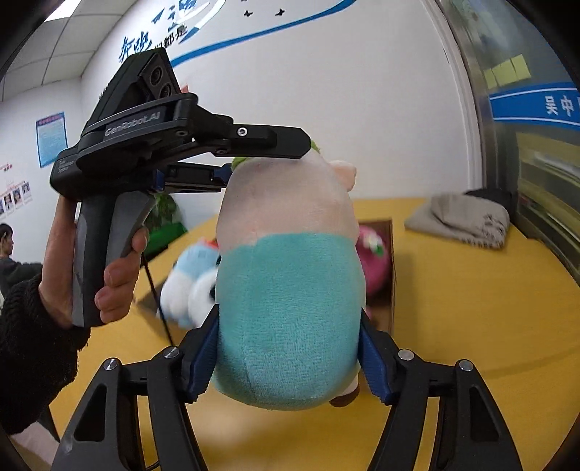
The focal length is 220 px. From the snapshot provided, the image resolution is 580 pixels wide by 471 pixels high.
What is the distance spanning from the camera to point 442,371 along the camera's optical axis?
63 mm

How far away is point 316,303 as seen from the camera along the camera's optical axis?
4.07 inches

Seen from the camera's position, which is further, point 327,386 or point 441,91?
point 441,91

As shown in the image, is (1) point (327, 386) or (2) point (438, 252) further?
(2) point (438, 252)

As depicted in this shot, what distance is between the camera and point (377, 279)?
1.025 ft

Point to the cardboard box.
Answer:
(392, 275)

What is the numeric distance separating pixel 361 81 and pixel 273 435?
105.4 cm

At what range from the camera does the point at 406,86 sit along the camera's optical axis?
600mm

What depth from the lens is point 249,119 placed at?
35.99 inches

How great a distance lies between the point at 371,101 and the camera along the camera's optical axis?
693mm

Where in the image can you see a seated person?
[7,239]

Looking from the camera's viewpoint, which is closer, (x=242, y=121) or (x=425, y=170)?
(x=425, y=170)

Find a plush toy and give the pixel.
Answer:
[290, 253]

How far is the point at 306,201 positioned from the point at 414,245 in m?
0.480

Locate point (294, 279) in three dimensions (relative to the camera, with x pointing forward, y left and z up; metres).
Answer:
(0.107, -0.004, -0.015)

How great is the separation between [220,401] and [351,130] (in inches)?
37.49

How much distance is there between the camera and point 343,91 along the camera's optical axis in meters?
0.712

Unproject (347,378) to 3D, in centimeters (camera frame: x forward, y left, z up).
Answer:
(9.5, -3.1, -6.5)

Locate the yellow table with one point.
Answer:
(471,326)

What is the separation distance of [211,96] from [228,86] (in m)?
0.115

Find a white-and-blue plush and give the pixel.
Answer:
(189, 279)

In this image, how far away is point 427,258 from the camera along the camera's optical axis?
42.3 cm
